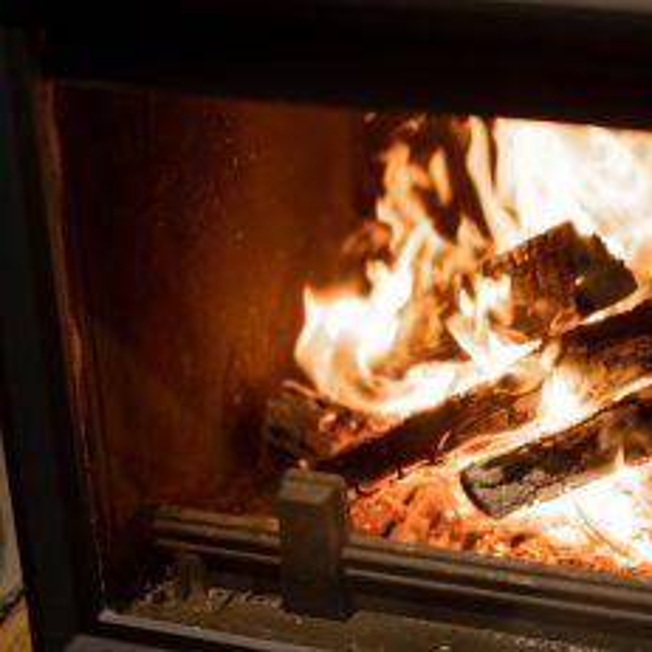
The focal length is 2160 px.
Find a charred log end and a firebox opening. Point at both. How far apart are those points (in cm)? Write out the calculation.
Charred log end: at (560, 278), depth ≈ 107.3 cm
Firebox opening: at (543, 334), depth ≈ 108.7 cm
Offset across the image ≈ 3.0 cm
Depth offset = 108.7 − 107.3 = 1.4 cm
Straight-line distance = √(offset across the image² + depth offset²) = √(3.0² + 1.4²) = 3.3 cm
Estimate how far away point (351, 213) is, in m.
1.19
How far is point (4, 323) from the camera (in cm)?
93.5
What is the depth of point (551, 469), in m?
1.01
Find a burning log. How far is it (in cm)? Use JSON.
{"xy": [520, 388], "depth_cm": 105.2}
